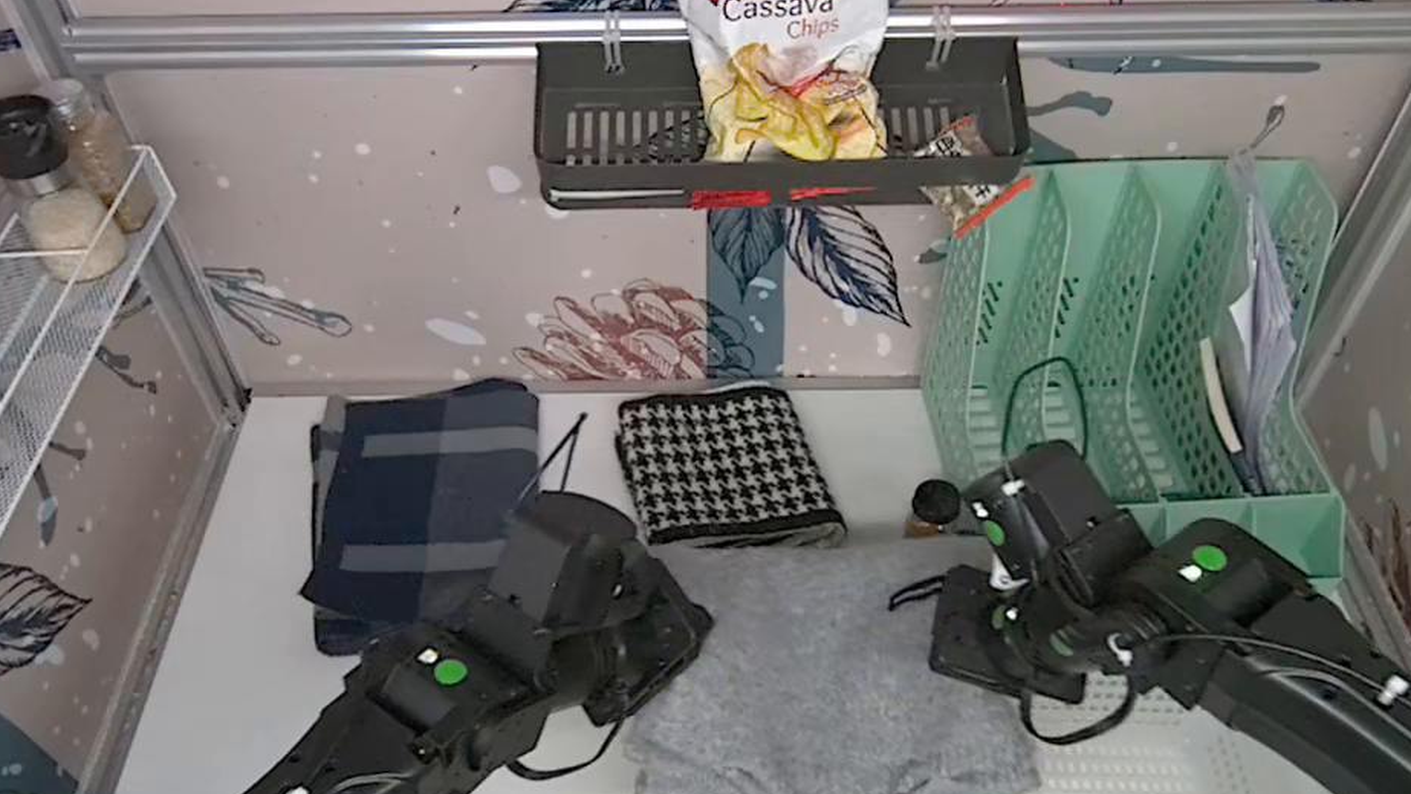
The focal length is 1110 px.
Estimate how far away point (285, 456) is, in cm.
117.4
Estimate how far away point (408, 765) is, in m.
0.510
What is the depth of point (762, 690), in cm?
76.9
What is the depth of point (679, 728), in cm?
72.1
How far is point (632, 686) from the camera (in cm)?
68.3
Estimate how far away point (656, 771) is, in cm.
73.6
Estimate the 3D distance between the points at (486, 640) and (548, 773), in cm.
9.1
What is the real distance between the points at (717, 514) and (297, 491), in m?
0.440
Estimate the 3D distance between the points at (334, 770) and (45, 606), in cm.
61.5
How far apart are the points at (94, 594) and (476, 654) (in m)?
0.636
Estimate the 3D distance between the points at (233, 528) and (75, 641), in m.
0.176
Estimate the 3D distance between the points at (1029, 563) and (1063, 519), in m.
0.036
